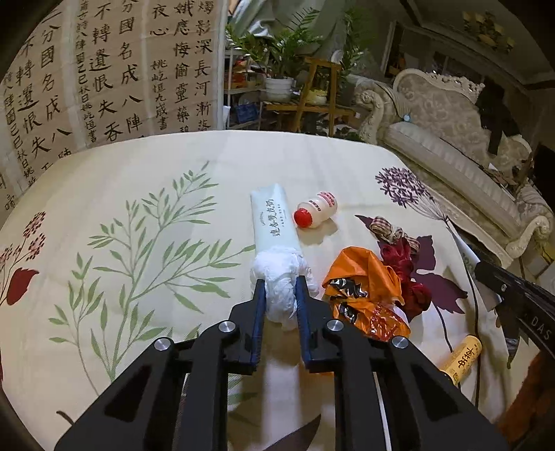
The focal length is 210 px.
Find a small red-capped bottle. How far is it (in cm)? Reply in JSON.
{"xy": [313, 212], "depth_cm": 17.7}
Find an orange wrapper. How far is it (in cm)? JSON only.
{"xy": [363, 301], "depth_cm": 11.2}
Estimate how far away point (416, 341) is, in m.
0.12
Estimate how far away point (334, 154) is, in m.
0.31
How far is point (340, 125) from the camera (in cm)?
233.8
